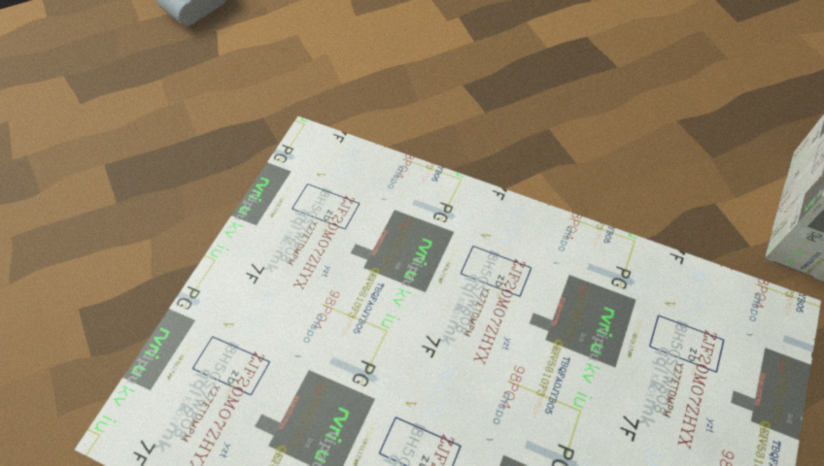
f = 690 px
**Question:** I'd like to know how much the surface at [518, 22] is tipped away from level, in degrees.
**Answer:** 0 deg.

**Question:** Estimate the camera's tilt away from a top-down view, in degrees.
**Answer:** 30 deg.

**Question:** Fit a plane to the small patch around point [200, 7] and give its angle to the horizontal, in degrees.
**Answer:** 90 deg.

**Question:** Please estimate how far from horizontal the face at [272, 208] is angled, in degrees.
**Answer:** 0 deg.

